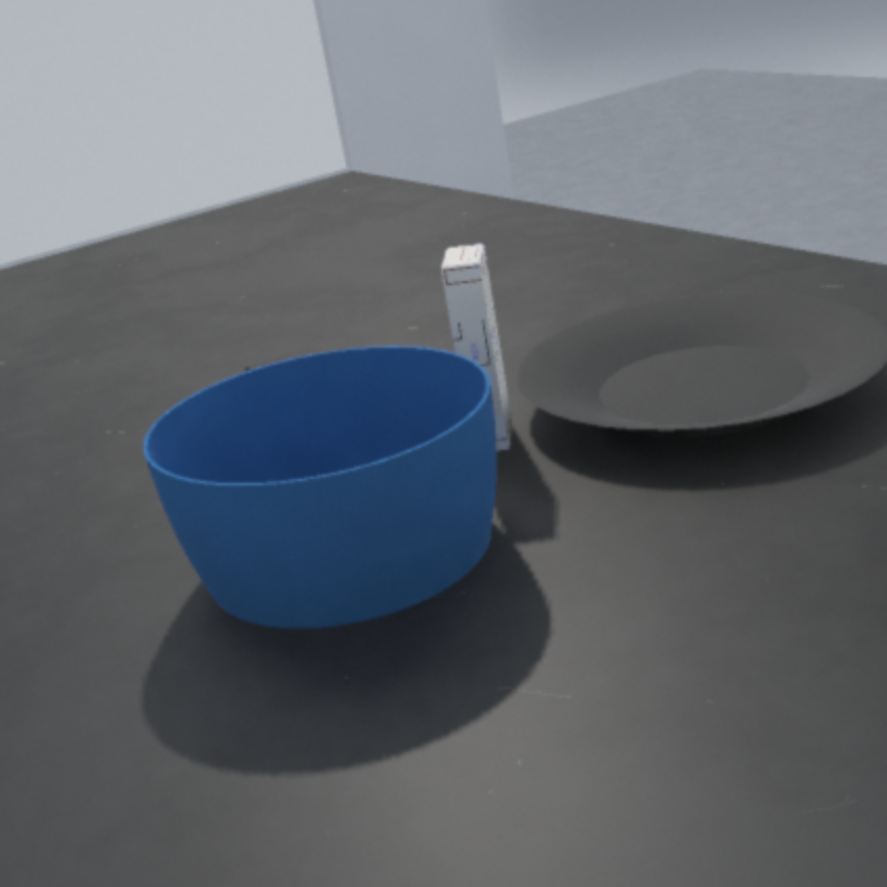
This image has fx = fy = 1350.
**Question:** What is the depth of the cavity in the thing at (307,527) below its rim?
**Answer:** 5.6 cm

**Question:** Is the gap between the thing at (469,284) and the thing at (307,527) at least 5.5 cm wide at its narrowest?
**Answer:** no

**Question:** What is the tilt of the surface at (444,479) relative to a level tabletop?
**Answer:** 86°

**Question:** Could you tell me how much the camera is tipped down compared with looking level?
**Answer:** 23°

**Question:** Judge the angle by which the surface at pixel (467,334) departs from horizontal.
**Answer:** 90°

